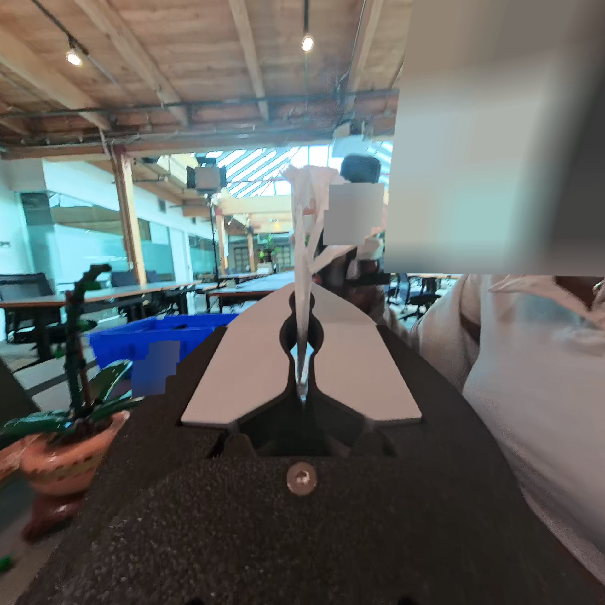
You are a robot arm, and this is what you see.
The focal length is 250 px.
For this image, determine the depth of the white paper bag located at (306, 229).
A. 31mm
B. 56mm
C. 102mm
C

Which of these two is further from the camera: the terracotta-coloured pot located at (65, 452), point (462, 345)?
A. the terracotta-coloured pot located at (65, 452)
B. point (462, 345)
B

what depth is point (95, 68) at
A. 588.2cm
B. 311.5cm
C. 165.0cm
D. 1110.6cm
B

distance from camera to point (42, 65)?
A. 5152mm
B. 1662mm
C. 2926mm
C

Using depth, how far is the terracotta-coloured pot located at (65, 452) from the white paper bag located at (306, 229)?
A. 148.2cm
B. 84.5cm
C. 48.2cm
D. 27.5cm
D

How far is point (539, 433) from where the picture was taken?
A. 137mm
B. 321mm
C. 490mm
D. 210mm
D

